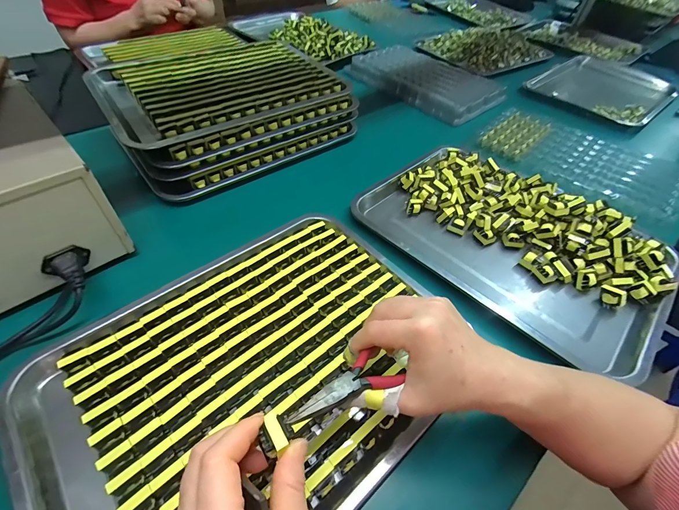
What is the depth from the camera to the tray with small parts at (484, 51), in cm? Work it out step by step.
Opposite edges: (421, 51), (551, 52)
Real size across the line of sight: about 39.5 cm
Apparent size = sqrt((551 - 421)^2 + (52 - 51)^2) = 130 px
Focal length: about 320 px
Distance = focal length * real size / apparent size = 320 * 39.5 / 130 = 97.2 cm
